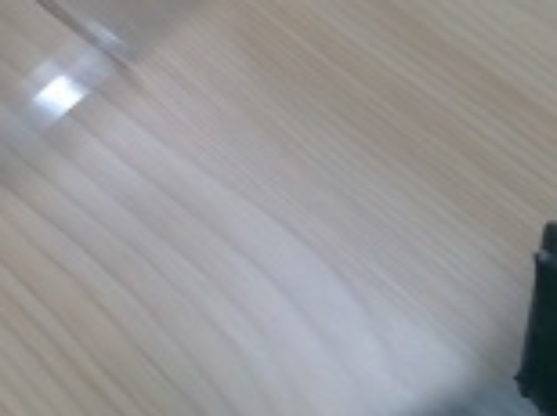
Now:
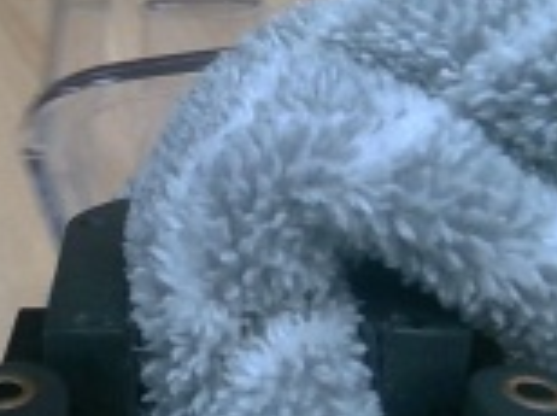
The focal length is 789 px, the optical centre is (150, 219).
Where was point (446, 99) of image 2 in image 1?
out of view
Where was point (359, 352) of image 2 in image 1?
out of view
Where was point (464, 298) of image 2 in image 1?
out of view
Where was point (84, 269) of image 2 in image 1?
on the gripper
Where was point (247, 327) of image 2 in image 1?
out of view
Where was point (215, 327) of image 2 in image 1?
out of view
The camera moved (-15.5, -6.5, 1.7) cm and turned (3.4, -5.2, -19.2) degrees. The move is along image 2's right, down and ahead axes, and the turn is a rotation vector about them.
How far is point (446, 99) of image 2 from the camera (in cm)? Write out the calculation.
Same point in image 1: out of view, so can't triangulate
Depth by eye ≈ 8.5 cm
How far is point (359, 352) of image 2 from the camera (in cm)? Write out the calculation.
Same point in image 1: out of view, so can't triangulate
Depth by eye ≈ 7.7 cm
